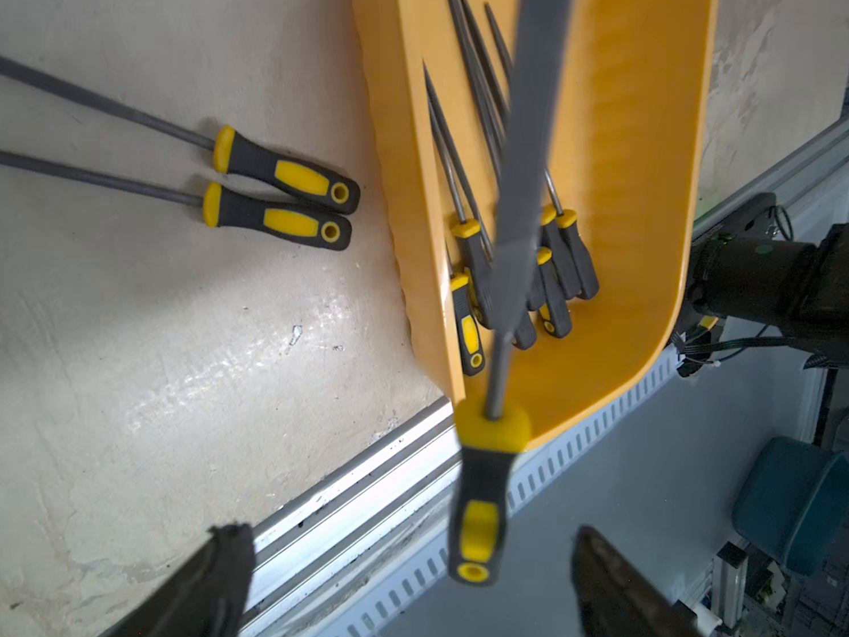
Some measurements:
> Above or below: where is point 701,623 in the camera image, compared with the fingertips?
Below
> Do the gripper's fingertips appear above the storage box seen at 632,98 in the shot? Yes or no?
No
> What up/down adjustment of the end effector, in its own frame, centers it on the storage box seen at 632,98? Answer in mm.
Up: 99 mm
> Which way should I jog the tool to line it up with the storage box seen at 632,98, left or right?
Right
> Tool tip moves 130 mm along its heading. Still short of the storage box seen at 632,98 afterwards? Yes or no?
Yes
